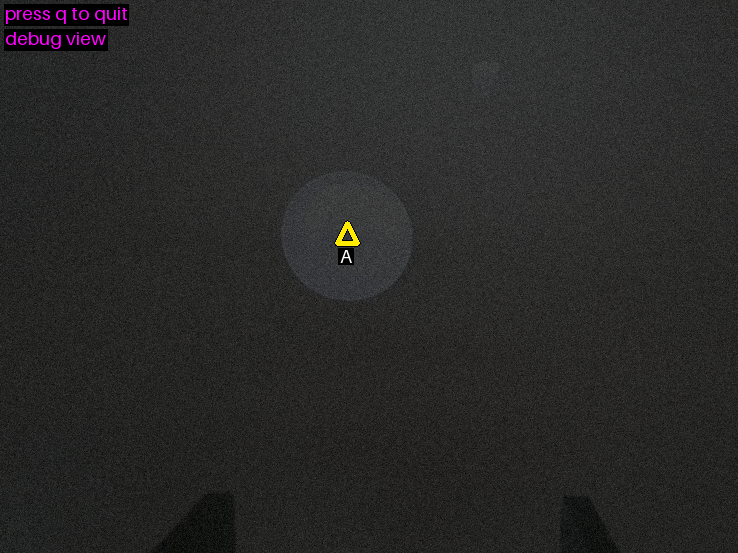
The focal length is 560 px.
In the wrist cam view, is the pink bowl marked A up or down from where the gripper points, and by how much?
3.5 inches up.
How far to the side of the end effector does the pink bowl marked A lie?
3.1 inches left.
